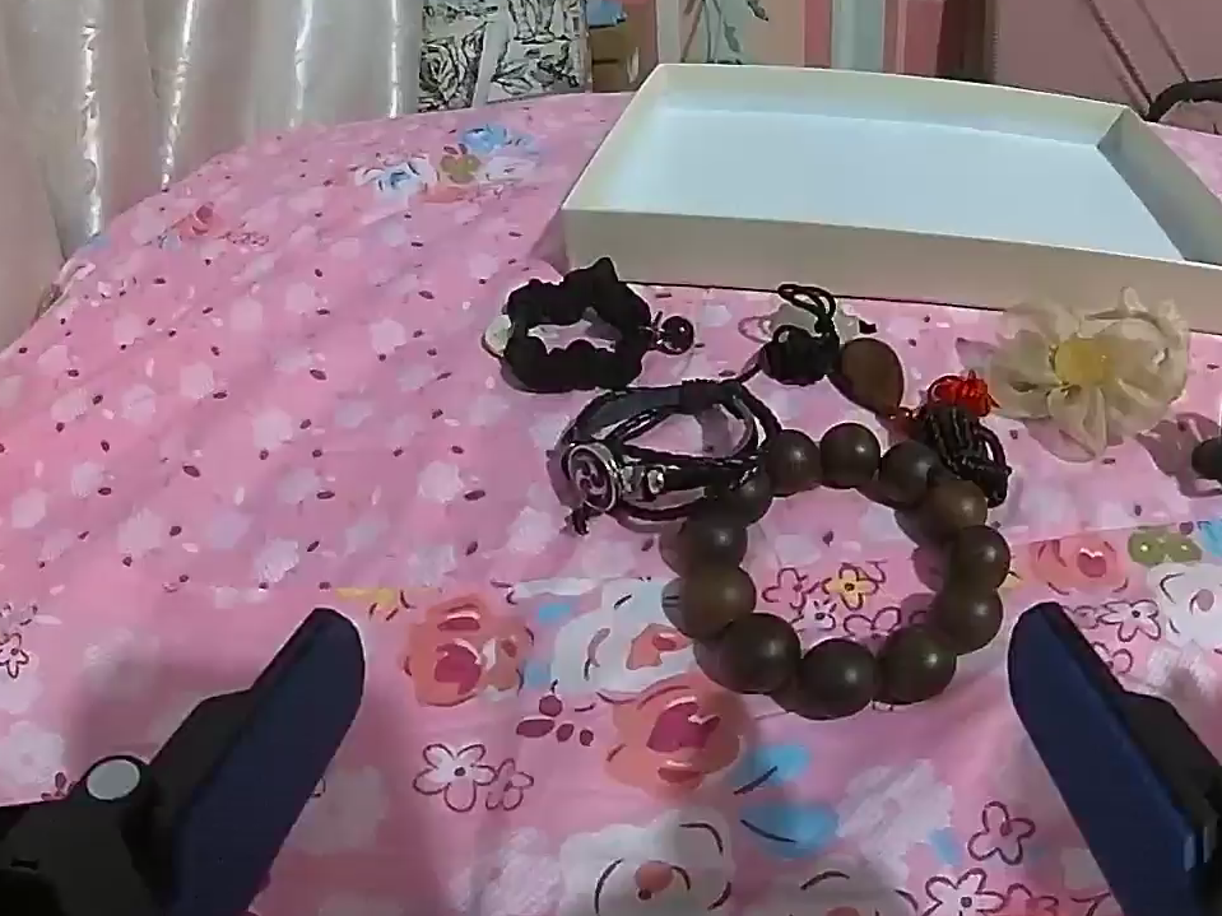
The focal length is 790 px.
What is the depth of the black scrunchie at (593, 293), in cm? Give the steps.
Real size ≈ 5.9 cm
Edge pixels: (503, 358), (651, 310)
Apparent size = √((651 - 503)² + (358 - 310)²) = 156 px
Distance = focal length · real size / apparent size = 790 · 5.9 / 156 = 29.9 cm
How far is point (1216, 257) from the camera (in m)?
0.335
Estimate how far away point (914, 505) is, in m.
0.222
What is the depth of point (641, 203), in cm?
39.6
